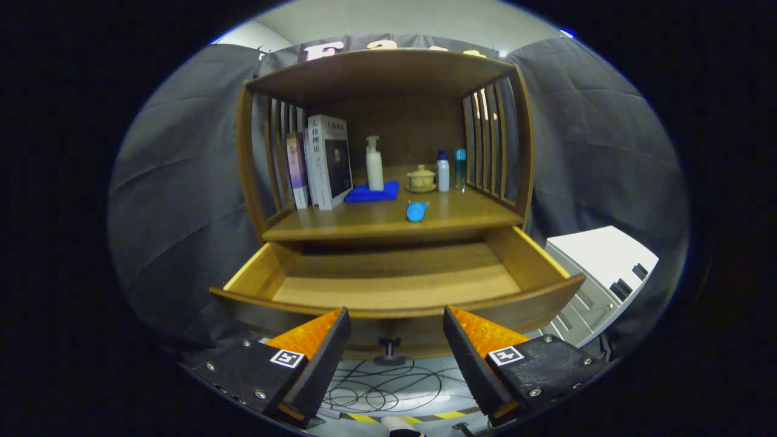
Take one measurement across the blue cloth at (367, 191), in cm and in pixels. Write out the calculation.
Physical size ≈ 13.2 cm
Edge pixels: (349, 193), (398, 189)
Size in pixels = √((398 − 349)² + (193 − 189)²) = 49 px
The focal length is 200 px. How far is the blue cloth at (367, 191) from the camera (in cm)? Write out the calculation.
Depth = focal length × physical size / size in pixels = 200 × 13.2 / 49 = 53.9 cm
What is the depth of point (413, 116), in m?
0.554
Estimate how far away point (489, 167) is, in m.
0.465
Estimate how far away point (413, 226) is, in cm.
33.3
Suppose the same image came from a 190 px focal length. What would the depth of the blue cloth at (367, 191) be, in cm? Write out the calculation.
Depth = focal length × physical size / size in pixels = 190 × 13.2 / 49 = 51.2 cm
